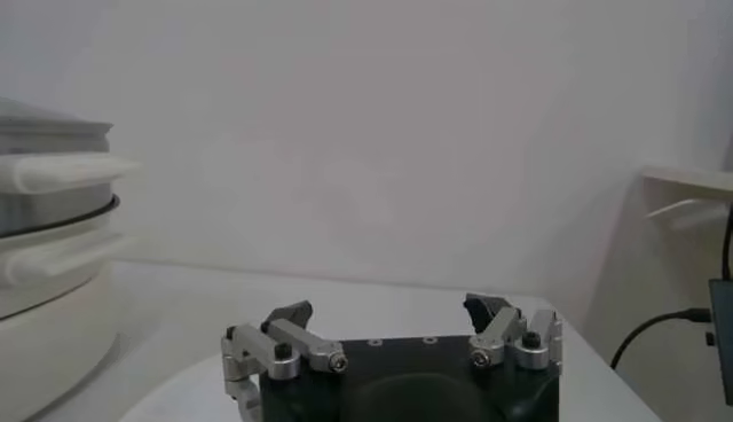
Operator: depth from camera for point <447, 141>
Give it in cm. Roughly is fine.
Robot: 55 cm from the camera.
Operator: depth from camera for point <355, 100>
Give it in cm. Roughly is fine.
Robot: 54 cm from the camera.
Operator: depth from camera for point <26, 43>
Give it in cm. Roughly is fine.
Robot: 54 cm from the camera.
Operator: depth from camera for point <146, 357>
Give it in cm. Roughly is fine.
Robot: 37 cm from the camera.
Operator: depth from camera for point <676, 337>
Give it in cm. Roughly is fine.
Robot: 52 cm from the camera.
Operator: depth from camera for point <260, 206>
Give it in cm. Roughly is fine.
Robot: 59 cm from the camera.
